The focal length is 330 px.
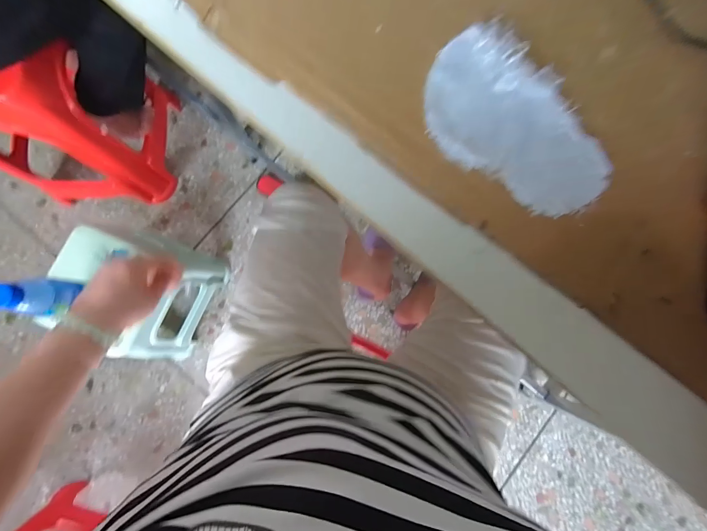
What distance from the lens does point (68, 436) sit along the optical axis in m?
0.933

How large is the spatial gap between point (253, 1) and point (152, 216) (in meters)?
0.957

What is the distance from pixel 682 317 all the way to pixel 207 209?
3.561ft

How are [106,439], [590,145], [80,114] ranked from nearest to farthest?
[590,145], [80,114], [106,439]

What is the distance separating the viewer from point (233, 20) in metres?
0.241

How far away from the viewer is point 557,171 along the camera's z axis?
0.226 m

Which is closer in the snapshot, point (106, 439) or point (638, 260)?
point (638, 260)

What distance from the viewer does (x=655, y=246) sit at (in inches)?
8.89

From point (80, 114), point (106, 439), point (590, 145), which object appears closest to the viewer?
point (590, 145)

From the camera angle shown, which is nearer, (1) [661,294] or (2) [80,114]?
(1) [661,294]

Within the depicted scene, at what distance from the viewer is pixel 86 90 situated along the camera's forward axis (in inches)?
29.01

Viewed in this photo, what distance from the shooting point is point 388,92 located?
0.237 metres

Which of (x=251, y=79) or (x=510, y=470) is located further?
(x=510, y=470)

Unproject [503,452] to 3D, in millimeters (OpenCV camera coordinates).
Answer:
(445, 556, 967)

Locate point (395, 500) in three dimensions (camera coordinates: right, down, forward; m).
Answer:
(0.020, 0.109, 0.152)

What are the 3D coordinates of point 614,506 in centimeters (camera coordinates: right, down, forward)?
(76.4, 70.3, 95.2)

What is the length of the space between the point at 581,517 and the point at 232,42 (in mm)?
1353

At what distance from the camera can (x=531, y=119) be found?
225 millimetres

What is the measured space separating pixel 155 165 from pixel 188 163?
0.417ft

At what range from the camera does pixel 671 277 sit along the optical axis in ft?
0.720

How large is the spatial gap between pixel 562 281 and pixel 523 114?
0.392 feet

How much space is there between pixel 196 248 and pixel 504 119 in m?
0.988

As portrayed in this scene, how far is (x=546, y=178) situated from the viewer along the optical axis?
8.92 inches
